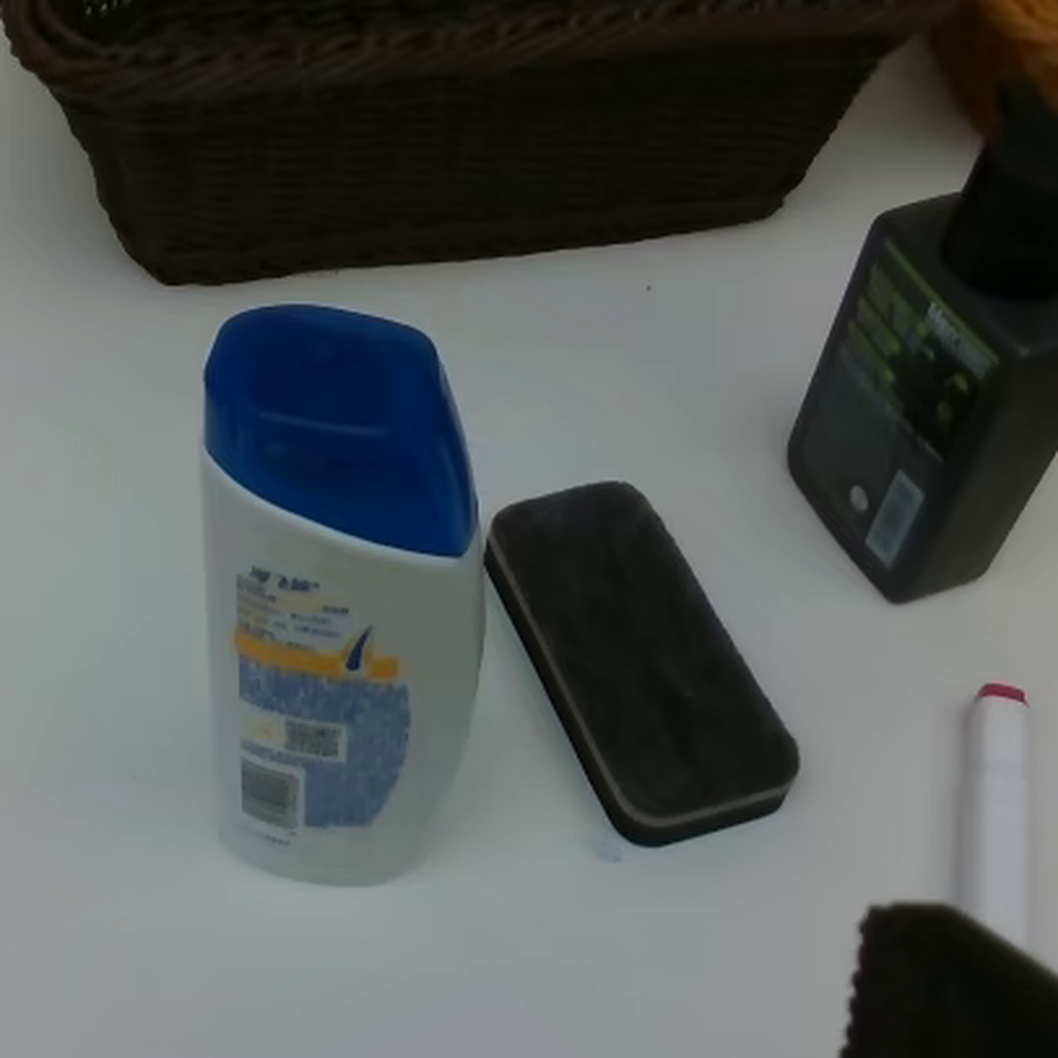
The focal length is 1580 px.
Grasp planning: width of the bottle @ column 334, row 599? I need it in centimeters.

5.6

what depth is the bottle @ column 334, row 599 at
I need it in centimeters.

30.4

